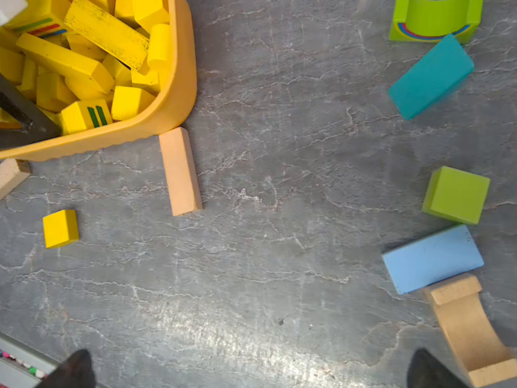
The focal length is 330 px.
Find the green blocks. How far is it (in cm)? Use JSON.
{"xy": [457, 195], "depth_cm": 22.2}
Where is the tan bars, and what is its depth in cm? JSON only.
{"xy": [180, 170], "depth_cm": 29.8}
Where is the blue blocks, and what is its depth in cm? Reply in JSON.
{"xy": [433, 258], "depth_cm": 23.4}
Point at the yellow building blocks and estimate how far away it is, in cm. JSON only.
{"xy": [82, 64], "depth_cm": 29.9}
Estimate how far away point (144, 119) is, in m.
0.261
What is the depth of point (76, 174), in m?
0.349
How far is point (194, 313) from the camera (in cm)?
29.4
